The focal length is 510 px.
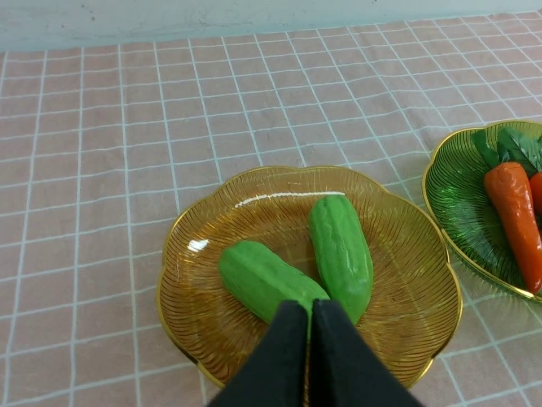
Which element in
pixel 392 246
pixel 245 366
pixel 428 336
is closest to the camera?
pixel 245 366

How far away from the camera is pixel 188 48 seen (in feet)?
2.353

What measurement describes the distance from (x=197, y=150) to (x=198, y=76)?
0.144 metres

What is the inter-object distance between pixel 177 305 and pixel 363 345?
342 mm

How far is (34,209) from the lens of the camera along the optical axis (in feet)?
1.694

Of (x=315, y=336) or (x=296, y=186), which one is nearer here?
(x=315, y=336)

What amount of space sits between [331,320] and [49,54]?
0.711 m

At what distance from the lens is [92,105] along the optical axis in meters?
0.627

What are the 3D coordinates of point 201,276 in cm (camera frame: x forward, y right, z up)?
(45.1, -6.1, -6.4)

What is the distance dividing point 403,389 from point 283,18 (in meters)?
0.735

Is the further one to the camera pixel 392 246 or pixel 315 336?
pixel 392 246

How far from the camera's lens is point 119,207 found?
1.698 ft

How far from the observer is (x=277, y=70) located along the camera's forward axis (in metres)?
0.686

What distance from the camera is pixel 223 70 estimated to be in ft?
2.238

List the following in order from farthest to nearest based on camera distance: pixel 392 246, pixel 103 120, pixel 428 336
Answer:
pixel 103 120 > pixel 392 246 > pixel 428 336

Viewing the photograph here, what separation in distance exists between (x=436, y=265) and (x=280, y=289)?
0.478 feet

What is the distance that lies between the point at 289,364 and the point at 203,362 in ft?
1.025

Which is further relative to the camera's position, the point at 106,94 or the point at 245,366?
the point at 106,94

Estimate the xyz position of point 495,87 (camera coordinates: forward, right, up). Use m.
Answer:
(0.672, 0.301, 0.155)

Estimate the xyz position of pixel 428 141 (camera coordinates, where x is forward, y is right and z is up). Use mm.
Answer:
(593, 185, 74)

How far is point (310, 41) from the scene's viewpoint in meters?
0.740

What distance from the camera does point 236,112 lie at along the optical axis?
622 mm

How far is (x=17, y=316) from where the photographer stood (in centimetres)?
43.5
